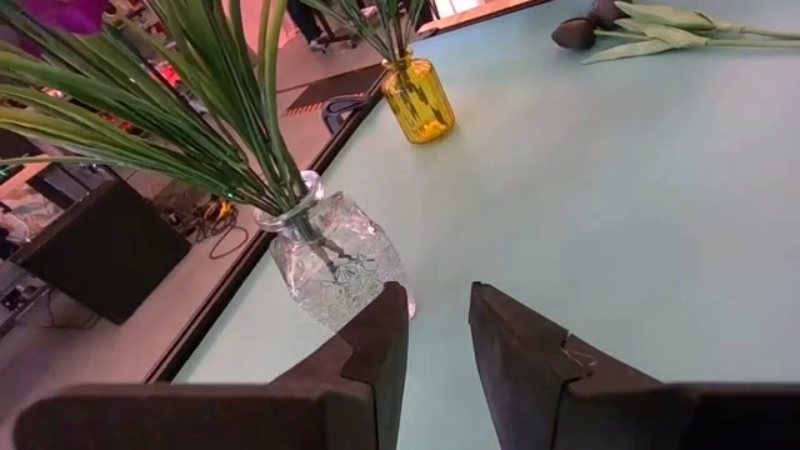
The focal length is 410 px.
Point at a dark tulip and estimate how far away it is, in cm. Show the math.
Pixel: (573, 35)
Endpoints: (553, 33), (593, 33)
Size in the image = 593 - 553 = 40 px
True size ~ 4.2 cm
Distance from the camera = focal length * true size / size in the image = 410 * 4.2 / 40 = 43.0 cm
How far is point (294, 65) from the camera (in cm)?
430.5
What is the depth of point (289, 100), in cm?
354.2
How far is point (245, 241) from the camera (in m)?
2.28
